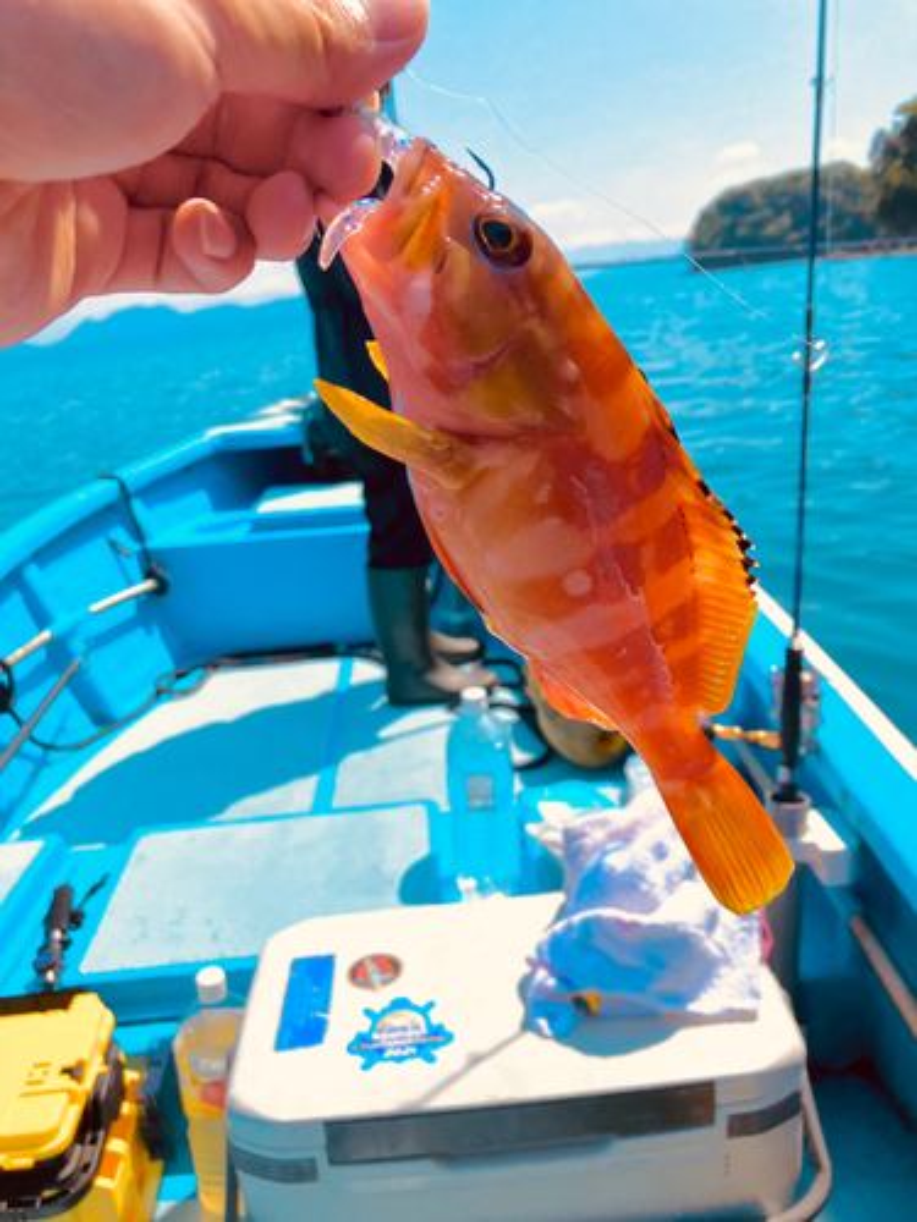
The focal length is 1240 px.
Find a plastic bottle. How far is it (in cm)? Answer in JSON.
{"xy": [480, 805], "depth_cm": 176.7}
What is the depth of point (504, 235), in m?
0.845
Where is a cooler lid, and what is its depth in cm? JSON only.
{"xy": [458, 1030], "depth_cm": 125.9}
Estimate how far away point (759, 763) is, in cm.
172.6
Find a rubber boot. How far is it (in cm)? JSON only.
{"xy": [414, 641], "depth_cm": 220.4}
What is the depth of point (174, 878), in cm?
170.6
